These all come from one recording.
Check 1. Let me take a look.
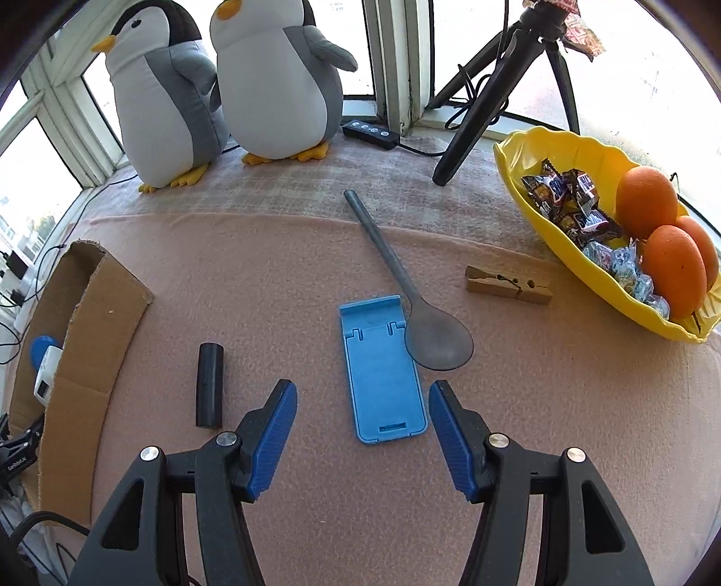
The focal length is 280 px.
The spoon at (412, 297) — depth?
The z-distance from the camera to the spoon at (412, 297) is 16.3 cm.
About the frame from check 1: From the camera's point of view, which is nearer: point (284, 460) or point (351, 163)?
Comparing point (284, 460) and point (351, 163), the smaller distance from the camera belongs to point (284, 460).
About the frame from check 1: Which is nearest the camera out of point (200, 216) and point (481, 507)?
Looking at point (200, 216) and point (481, 507), what sits nearer the lens is point (481, 507).
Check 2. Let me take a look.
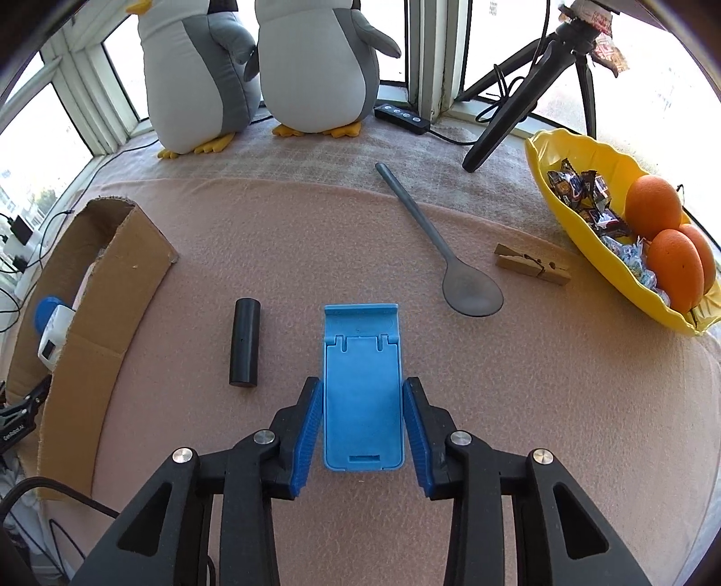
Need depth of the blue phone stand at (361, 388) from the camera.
Along the camera's viewing axis, the blue phone stand at (361, 388) is 12.1 cm out.
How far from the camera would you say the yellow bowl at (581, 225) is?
Relative to the camera, the yellow bowl at (581, 225) sits at a depth of 12.5 cm.
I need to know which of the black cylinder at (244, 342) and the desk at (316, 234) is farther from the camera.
Measured from the camera, the farther of the black cylinder at (244, 342) and the desk at (316, 234) is the desk.
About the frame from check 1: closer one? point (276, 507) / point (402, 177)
Out of point (276, 507) and point (402, 177), closest to the camera is point (276, 507).
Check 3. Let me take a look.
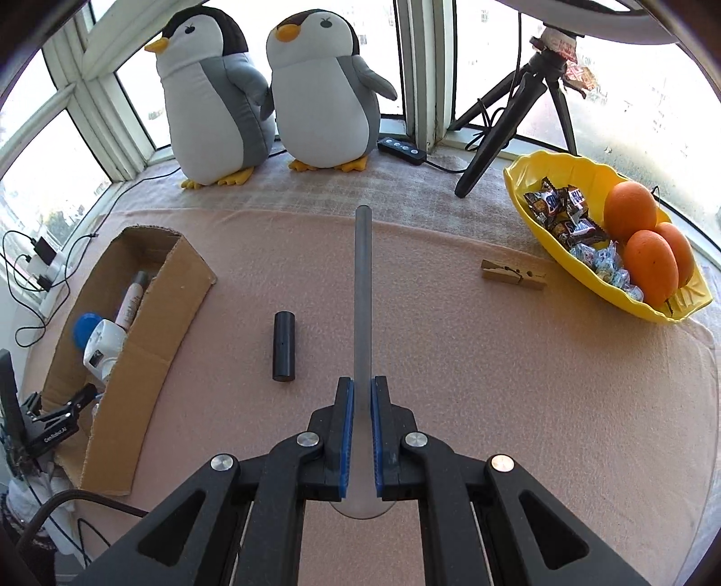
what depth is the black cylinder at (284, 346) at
The z-distance from the camera to the black cylinder at (284, 346) is 19.8 cm.
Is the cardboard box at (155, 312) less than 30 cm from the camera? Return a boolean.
True
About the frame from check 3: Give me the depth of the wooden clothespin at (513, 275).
The camera sees the wooden clothespin at (513, 275) at a depth of 20.4 cm.
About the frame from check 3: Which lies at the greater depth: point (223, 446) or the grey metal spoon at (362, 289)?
When point (223, 446) and the grey metal spoon at (362, 289) are compared by camera distance, the farther is point (223, 446).
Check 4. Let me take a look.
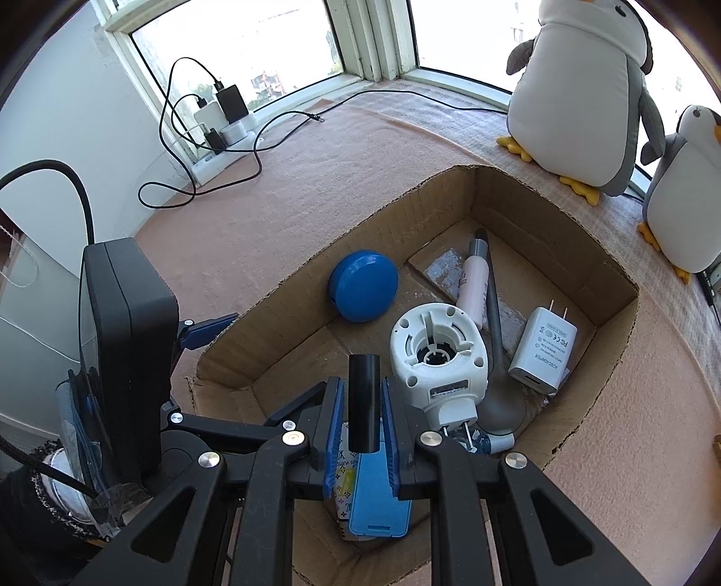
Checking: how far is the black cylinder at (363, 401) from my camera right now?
The estimated depth of the black cylinder at (363, 401) from the camera is 11.4 cm.
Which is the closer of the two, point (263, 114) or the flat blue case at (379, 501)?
Of the flat blue case at (379, 501) and point (263, 114), the one nearer the lens is the flat blue case at (379, 501).
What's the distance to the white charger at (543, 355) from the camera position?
The camera depth at the white charger at (543, 355) is 14.7 cm.
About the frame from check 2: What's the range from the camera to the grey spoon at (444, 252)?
The grey spoon at (444, 252) has a depth from the camera of 17.7 cm.
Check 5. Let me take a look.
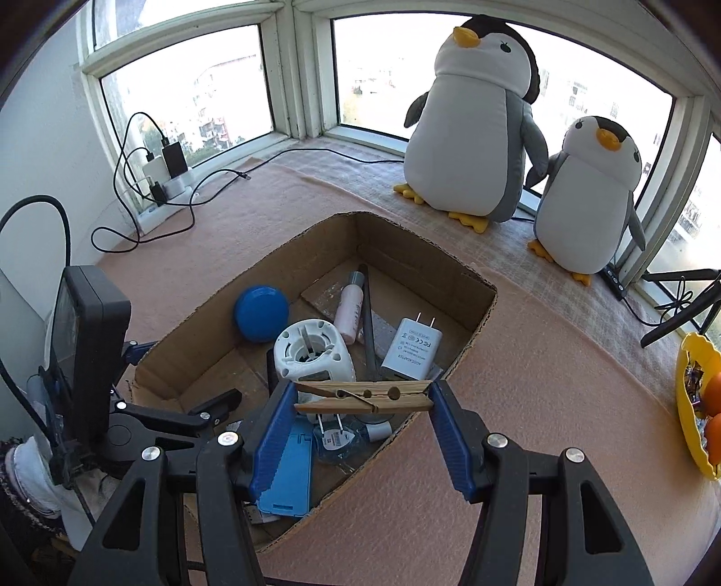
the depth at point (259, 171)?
In this image, the depth of point (259, 171) is roughly 47.7 cm.
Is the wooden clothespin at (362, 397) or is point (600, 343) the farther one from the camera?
Of the wooden clothespin at (362, 397) and point (600, 343), the more distant from the viewpoint is point (600, 343).
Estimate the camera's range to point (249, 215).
The camera sees point (249, 215) at a depth of 38.2 cm.
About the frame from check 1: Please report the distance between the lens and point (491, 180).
The depth of point (491, 180) is 21.7 cm.
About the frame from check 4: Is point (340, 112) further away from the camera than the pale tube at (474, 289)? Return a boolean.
True
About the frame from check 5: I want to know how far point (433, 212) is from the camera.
The z-distance from the camera to point (433, 212) is 37.2 cm.
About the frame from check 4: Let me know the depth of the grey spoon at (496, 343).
Measured from the camera, the grey spoon at (496, 343) is 17.8 cm away.
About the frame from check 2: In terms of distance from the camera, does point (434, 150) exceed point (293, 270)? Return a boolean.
True
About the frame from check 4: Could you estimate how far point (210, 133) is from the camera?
Point (210, 133) has a depth from the camera of 33.0 cm.
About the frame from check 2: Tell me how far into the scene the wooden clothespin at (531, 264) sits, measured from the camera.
The estimated depth of the wooden clothespin at (531, 264) from the camera is 16.1 cm.
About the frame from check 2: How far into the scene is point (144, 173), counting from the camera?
Along the camera's viewing axis, point (144, 173) is 29.2 cm out.
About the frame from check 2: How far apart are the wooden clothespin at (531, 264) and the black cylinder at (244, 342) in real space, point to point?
The wooden clothespin at (531, 264) and the black cylinder at (244, 342) sit about 18.9 cm from each other.
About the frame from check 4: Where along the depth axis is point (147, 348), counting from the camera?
The distance between the lens and point (147, 348) is 6.6 cm.
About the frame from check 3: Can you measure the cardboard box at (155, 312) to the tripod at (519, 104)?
The cardboard box at (155, 312) and the tripod at (519, 104) sit about 37.2 cm from each other.
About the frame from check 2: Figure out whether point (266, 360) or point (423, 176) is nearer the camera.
In the comparison between point (423, 176) and point (266, 360), the closer to the camera is point (266, 360).
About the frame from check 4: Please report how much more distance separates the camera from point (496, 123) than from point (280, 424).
Along the optical axis, point (496, 123) is offset behind point (280, 424) by 17.6 cm.
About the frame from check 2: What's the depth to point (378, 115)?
Relative to the camera, point (378, 115) sits at a depth of 27.1 cm.
